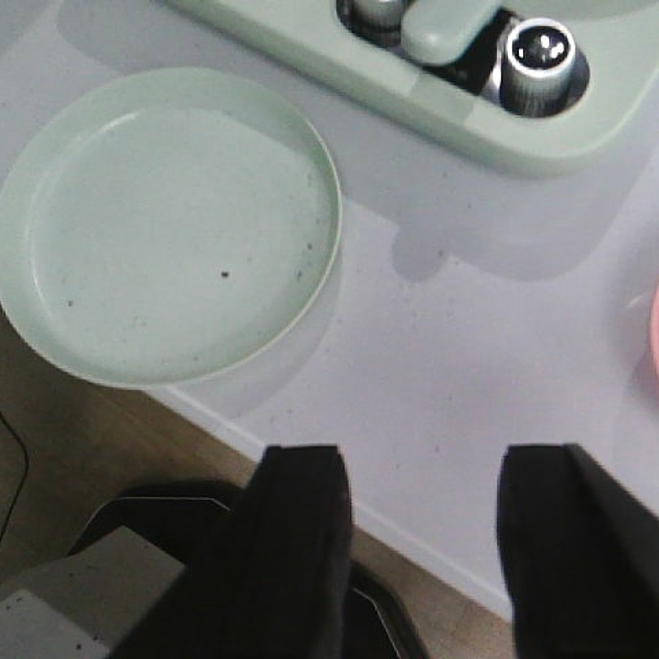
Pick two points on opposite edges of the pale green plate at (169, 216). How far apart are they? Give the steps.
Actual size ≈ 17.7 cm
Opposite edges: (166, 70), (166, 383)
Size in pixels = 383 - 70 = 313 px
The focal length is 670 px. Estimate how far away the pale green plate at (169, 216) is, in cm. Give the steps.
Depth = focal length · actual size / size in pixels = 670 · 17.7 / 313 = 37.9 cm
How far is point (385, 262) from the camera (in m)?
0.368
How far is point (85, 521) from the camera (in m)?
1.158
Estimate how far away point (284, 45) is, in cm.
34.8
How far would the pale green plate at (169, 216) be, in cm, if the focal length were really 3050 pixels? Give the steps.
Depth = focal length · actual size / size in pixels = 3050 · 17.7 / 313 = 172.5 cm
